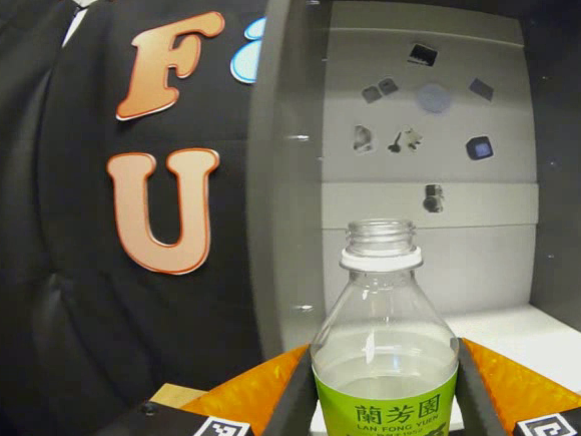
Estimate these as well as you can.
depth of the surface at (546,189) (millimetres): 377
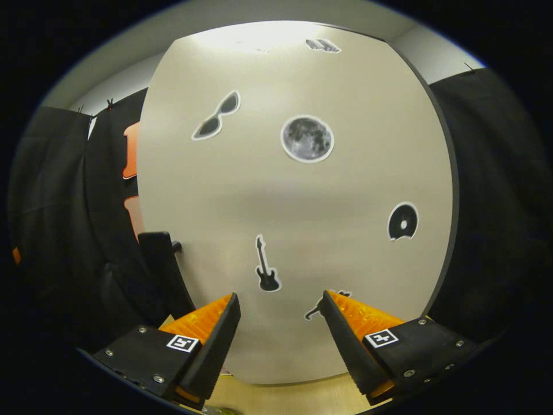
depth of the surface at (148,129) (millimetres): 147
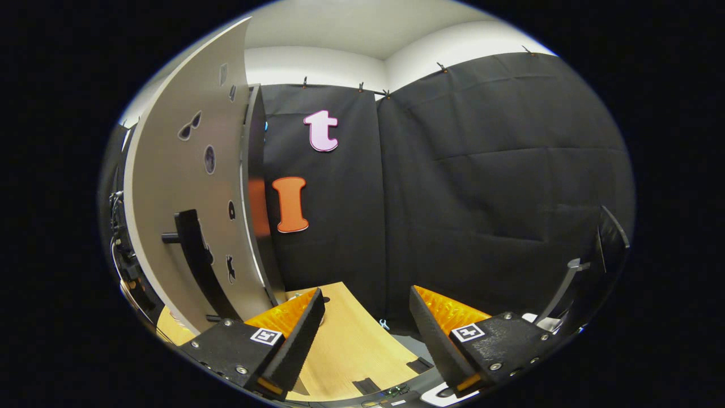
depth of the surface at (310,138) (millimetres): 353
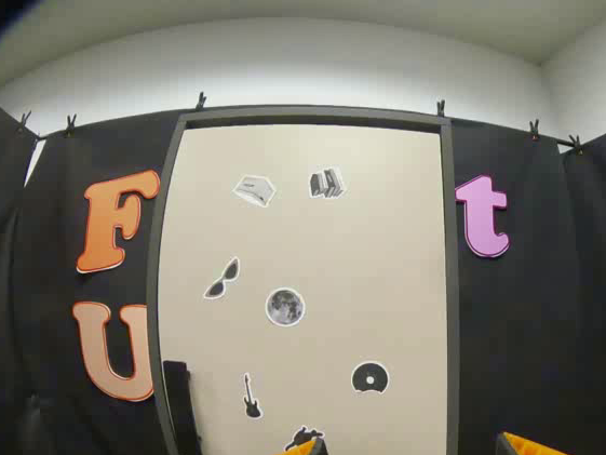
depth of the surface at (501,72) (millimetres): 1497
